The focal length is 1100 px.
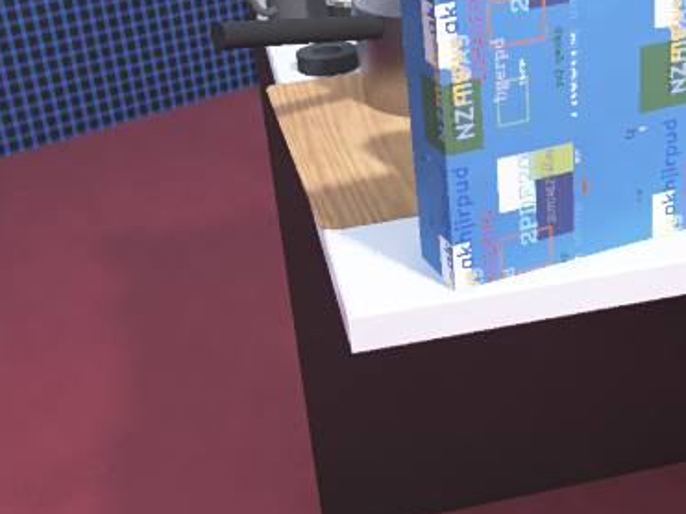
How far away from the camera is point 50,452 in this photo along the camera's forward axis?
226.4cm

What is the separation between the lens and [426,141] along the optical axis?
0.697 meters

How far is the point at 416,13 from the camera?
0.659 meters

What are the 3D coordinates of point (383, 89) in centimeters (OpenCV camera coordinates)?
(3.8, -15.6, 102.3)

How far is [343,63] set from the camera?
1158 mm

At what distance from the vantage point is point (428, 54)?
0.657 metres

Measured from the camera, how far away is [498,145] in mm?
678

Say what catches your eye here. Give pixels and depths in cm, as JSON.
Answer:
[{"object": "box", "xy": [609, 95], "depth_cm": 69.0}]

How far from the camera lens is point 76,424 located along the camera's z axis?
2340mm

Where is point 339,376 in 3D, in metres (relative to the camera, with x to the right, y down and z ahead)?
(-0.005, 0.191, 1.792)

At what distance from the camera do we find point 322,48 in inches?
47.07
